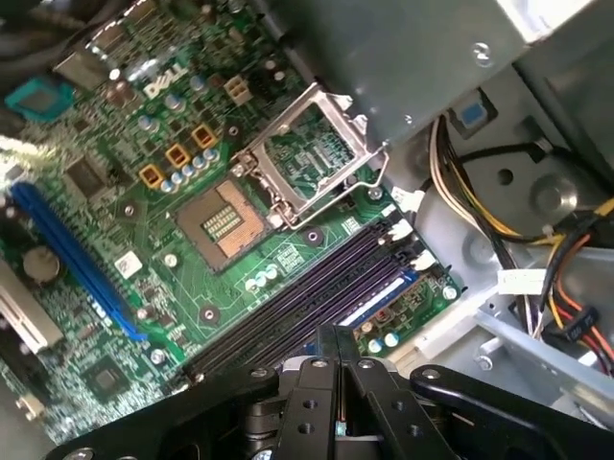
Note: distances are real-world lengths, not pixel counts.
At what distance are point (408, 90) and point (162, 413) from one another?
12.5 cm

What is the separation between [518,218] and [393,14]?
6.53 inches

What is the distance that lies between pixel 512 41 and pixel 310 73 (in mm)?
152

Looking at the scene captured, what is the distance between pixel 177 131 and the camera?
8.39 inches

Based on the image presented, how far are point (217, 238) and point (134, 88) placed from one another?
96 millimetres

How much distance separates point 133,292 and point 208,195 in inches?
2.81

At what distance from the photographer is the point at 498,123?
0.738ft

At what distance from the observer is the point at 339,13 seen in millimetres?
141

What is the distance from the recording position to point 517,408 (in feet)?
0.289

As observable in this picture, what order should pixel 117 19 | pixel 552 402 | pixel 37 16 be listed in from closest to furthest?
pixel 37 16 < pixel 552 402 < pixel 117 19

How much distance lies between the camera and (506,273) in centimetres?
19.6

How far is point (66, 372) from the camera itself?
0.219m

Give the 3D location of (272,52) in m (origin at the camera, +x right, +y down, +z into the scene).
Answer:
(-0.020, -0.103, 0.212)

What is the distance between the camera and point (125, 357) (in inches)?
8.62

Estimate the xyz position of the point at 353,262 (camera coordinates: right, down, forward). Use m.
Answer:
(0.026, 0.015, 0.213)

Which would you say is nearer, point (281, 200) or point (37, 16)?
point (37, 16)

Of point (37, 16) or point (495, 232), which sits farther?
point (495, 232)

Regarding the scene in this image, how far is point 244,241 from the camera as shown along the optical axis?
21.5 cm

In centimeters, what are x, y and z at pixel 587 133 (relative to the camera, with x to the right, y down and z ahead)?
(15.7, -5.7, 21.1)

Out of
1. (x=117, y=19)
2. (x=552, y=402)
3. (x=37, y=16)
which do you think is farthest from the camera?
(x=117, y=19)

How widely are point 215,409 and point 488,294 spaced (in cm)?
18.7

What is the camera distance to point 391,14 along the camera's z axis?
4.34 inches
